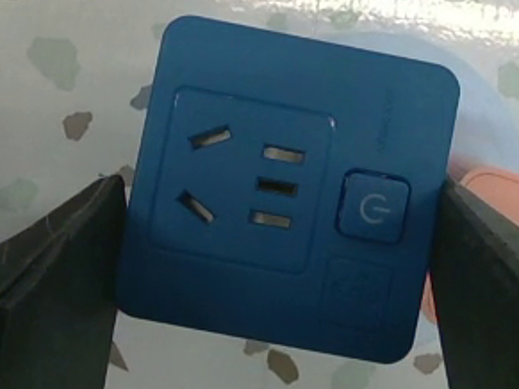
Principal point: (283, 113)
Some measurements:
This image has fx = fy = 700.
<question>What is the position of the blue cube socket in m, measured from the camera along the axes x right, y down, z forward?</question>
<answer>(0.002, 0.012, 0.133)</answer>
